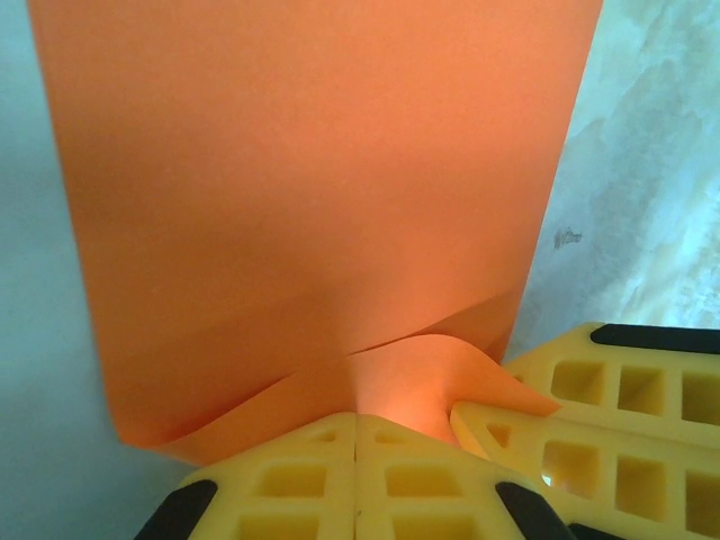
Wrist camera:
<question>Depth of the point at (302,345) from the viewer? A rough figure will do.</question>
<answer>8 cm.</answer>
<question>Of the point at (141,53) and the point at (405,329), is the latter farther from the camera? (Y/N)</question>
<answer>Y.</answer>
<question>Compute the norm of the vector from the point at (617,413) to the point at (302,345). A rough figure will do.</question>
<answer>6 cm.</answer>
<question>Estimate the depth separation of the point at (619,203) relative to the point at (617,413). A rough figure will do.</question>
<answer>5 cm.</answer>
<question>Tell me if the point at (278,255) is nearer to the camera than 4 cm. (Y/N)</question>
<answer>N.</answer>
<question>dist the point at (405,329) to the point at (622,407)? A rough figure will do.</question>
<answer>5 cm.</answer>
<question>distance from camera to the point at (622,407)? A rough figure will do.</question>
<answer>9 cm.</answer>
